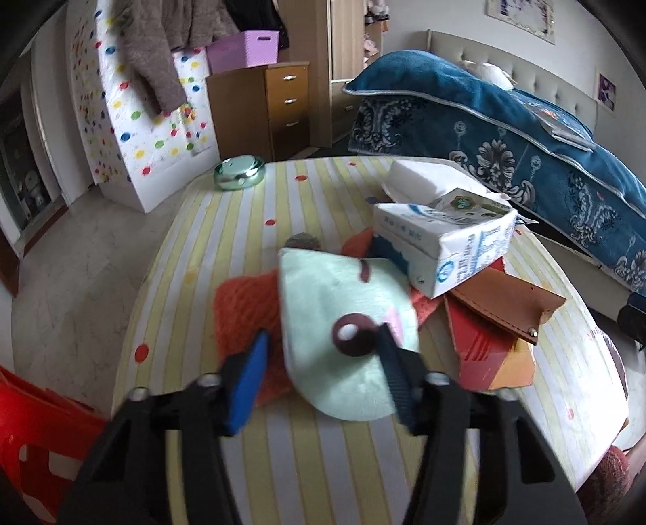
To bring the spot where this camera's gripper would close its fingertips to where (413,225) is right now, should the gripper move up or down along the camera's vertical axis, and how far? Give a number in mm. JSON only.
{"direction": "up", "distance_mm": 62}

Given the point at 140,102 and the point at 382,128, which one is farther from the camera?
the point at 140,102

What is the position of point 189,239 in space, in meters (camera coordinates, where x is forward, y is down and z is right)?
(0.220, -0.033, -0.131)

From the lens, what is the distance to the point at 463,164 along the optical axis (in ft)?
1.44

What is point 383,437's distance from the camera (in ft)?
0.35

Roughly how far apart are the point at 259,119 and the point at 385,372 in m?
1.34

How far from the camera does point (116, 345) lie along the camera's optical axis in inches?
22.44

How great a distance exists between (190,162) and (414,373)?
4.962 ft

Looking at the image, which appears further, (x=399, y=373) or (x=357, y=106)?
(x=357, y=106)

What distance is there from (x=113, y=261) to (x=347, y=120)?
164.4 centimetres

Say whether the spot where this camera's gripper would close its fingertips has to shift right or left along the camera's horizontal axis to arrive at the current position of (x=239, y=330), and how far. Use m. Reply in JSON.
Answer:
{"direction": "left", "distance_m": 0.044}

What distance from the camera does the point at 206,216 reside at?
0.806 ft

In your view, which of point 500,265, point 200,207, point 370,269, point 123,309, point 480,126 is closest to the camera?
point 370,269

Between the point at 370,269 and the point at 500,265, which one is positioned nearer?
the point at 370,269

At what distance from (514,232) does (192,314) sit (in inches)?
13.06

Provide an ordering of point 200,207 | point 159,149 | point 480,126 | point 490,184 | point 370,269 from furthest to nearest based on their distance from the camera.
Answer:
point 159,149 > point 490,184 > point 480,126 > point 200,207 > point 370,269

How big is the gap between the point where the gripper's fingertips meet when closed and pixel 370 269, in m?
0.05

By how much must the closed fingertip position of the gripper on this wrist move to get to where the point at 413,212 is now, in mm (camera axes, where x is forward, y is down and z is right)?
(21, -74, 60)

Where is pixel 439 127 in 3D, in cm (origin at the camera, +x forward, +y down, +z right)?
(41.1, -30.1, 24.2)

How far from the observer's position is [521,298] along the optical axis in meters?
0.14

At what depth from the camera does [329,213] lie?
0.785ft

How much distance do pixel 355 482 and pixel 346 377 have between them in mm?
58

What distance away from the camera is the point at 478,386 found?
115mm

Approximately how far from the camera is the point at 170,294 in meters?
0.17

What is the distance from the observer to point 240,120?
1128 millimetres

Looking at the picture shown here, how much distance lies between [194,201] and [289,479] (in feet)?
0.98

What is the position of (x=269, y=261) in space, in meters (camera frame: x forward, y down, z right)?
(0.195, -0.009, -0.042)
